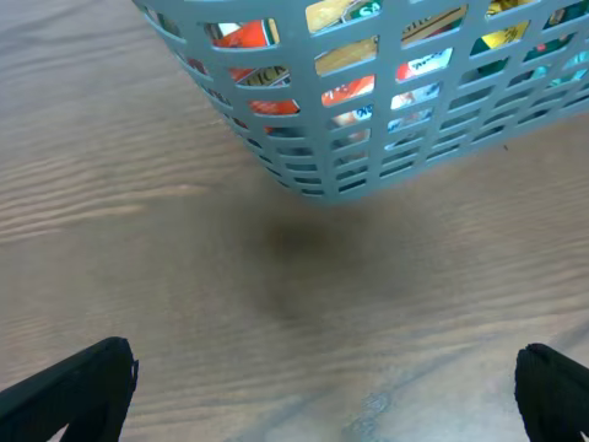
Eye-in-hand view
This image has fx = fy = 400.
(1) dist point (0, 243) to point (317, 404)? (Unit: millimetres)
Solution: 315 millimetres.
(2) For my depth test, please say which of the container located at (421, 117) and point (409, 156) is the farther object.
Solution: Point (409, 156).
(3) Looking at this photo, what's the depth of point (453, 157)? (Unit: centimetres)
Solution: 31.7 centimetres.
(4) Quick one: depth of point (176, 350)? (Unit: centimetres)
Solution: 31.5 centimetres.
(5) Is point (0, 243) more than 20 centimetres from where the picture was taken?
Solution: Yes.
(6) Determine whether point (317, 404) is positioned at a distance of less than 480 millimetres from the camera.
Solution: Yes.
